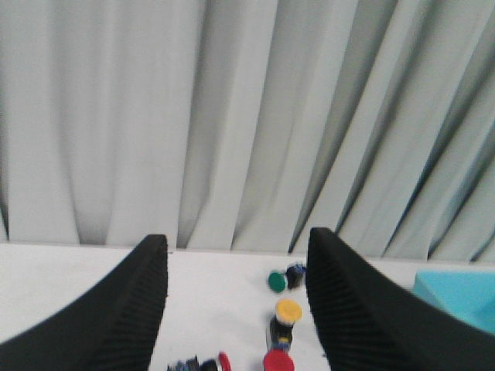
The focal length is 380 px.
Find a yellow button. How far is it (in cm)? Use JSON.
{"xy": [289, 312], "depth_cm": 53.2}
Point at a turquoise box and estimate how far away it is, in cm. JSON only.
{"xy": [462, 294], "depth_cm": 63.0}
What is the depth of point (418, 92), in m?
0.606
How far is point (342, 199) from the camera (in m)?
0.652
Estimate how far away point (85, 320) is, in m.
0.074
